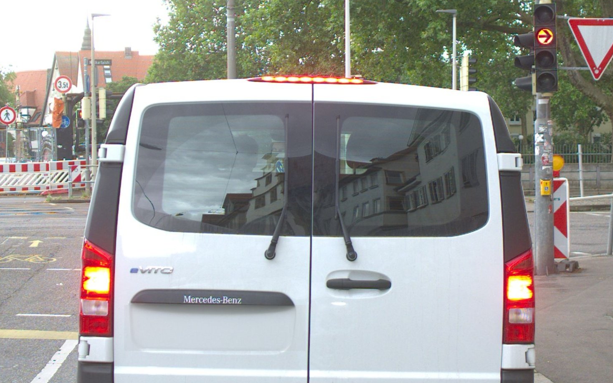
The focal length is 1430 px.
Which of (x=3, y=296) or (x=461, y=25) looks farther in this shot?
(x=461, y=25)

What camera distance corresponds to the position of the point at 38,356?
36.2 feet

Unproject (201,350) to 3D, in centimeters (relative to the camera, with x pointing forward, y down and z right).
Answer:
(542, 60, -40)

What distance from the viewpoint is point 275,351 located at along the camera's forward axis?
17.9 feet

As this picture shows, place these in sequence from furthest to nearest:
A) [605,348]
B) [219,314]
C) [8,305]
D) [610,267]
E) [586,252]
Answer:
1. [586,252]
2. [610,267]
3. [8,305]
4. [605,348]
5. [219,314]

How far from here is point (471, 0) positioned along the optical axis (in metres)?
42.5

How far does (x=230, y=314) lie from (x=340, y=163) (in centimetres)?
71

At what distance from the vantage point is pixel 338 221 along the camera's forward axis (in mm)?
5418

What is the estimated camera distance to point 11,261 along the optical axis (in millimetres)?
19099

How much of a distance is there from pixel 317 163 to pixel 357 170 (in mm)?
152

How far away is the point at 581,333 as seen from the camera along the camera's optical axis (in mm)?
12116

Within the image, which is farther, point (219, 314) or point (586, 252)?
point (586, 252)

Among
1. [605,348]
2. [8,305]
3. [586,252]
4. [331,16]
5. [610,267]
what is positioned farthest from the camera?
[331,16]

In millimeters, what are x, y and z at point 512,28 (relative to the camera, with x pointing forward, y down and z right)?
(49501, -5584, 7103)

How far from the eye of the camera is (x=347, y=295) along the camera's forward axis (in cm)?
539

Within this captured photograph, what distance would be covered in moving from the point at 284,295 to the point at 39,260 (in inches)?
560

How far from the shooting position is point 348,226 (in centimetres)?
537

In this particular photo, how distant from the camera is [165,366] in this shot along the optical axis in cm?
529

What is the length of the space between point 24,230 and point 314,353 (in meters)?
21.4

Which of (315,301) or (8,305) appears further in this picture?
(8,305)

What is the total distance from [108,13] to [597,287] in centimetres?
2624

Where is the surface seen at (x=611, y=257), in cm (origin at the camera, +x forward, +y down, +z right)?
(2098, 96, 445)

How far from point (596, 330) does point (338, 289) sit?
7340 mm
